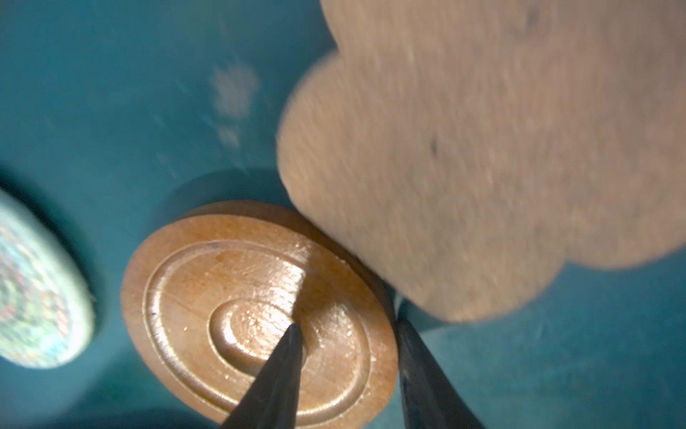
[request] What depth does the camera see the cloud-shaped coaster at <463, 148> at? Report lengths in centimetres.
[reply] About 6.4 centimetres.
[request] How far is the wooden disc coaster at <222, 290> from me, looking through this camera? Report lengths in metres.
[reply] About 0.089 metres.
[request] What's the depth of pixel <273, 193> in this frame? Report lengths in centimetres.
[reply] About 8.2 centimetres.
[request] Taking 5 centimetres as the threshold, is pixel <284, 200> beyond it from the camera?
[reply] Yes.
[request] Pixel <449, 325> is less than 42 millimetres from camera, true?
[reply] No.
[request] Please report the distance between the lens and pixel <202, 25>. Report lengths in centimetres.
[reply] About 6.6 centimetres.
